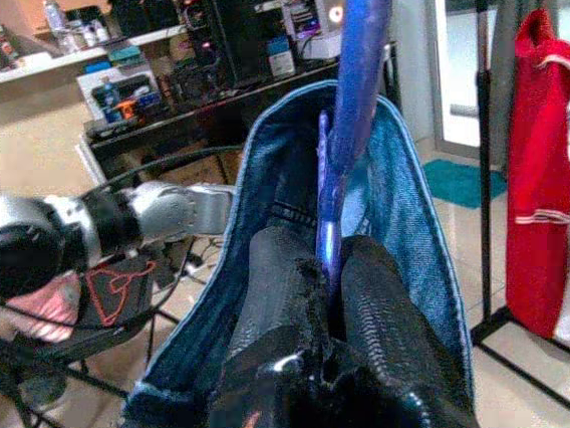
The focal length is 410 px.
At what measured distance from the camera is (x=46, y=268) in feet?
0.974

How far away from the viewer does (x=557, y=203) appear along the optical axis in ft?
2.198

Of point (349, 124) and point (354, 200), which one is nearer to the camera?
point (349, 124)

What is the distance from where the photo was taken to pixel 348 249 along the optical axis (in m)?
0.087

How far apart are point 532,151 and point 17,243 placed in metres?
0.704

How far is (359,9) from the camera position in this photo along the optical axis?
0.218 ft

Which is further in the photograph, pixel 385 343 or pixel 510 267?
pixel 510 267

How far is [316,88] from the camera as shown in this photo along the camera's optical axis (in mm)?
137

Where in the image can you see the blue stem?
(355, 88)

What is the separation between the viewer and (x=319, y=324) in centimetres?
6.2

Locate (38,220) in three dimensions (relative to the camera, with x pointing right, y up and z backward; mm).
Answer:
(-178, -5, -294)

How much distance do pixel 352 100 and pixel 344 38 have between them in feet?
0.035

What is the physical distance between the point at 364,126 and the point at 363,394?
0.046m

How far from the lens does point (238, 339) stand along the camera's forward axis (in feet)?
0.210

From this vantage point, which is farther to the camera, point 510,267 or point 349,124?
point 510,267

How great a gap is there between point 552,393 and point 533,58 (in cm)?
71.4

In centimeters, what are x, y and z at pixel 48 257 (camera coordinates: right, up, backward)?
(-17.1, -3.2, -29.6)

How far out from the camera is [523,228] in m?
0.812
